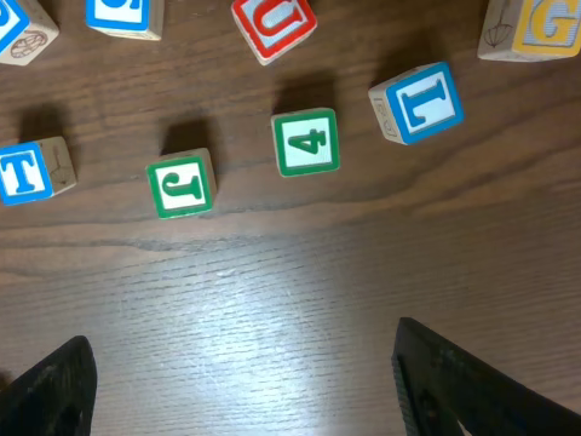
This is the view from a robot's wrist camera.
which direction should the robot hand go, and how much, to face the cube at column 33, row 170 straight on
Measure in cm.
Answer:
left: 10.5 cm; up: 0.8 cm
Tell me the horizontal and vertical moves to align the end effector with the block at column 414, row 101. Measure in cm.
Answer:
right: 8.5 cm; up: 4.4 cm
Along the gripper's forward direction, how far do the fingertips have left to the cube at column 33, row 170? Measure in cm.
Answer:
12.4 cm
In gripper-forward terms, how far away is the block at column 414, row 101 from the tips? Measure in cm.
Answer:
11.9 cm
